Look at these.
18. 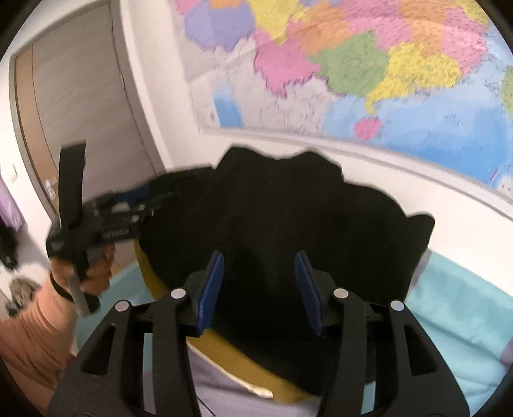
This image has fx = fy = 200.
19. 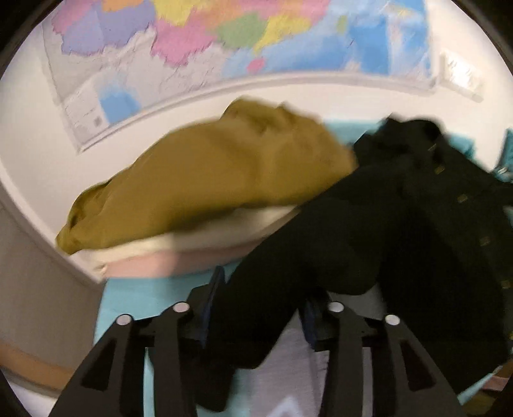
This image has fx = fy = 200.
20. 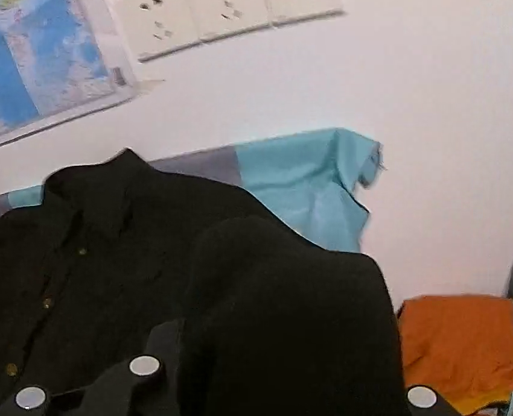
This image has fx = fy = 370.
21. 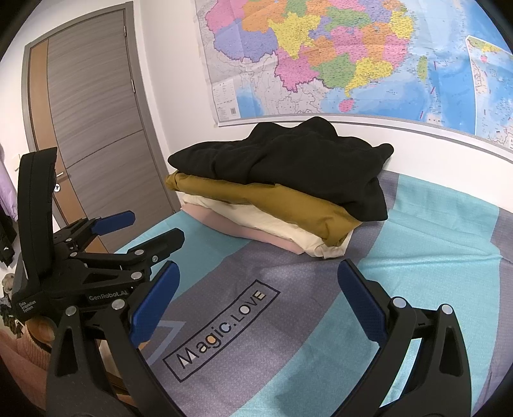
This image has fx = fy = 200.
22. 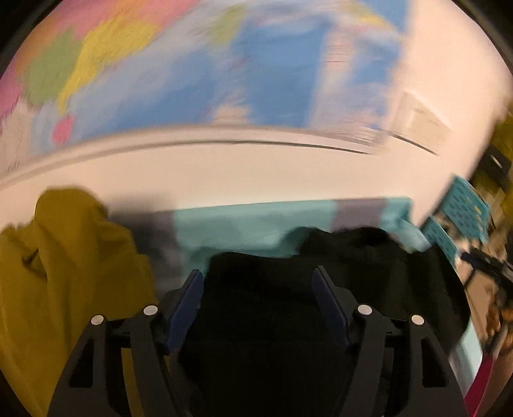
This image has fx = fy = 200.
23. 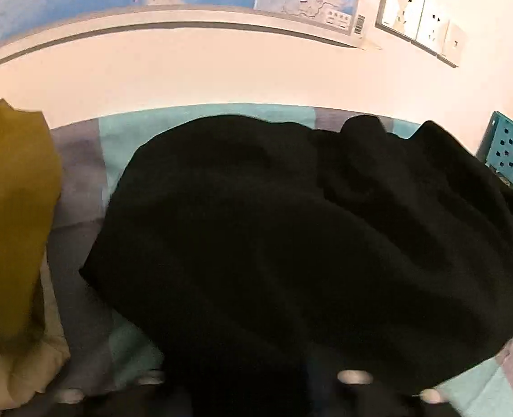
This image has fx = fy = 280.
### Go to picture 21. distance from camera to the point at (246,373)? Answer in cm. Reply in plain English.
Close to 13.7 centimetres.

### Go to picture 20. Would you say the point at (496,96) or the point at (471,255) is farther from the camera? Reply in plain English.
It would be the point at (471,255).

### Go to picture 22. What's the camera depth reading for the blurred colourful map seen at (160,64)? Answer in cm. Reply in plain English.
11.5 centimetres from the camera.

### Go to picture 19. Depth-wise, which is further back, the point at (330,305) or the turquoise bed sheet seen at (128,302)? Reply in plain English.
That would be the turquoise bed sheet seen at (128,302).

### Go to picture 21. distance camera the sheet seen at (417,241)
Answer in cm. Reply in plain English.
Close to 21.6 centimetres.

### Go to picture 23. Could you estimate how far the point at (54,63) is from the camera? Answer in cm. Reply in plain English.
About 18.2 centimetres.

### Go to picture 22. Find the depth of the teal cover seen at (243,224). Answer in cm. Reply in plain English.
Somewhere near 26.2 centimetres.

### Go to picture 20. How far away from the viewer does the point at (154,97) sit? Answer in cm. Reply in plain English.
The point at (154,97) sits about 43.3 centimetres away.

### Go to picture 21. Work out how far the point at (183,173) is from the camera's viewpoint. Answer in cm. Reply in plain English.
Roughly 41.2 centimetres.

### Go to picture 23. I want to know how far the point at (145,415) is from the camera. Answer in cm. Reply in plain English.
About 5.3 centimetres from the camera.

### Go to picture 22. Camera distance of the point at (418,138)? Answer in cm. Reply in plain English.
I'd estimate 26.9 centimetres.

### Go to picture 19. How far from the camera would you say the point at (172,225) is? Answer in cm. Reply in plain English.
17.6 centimetres from the camera.

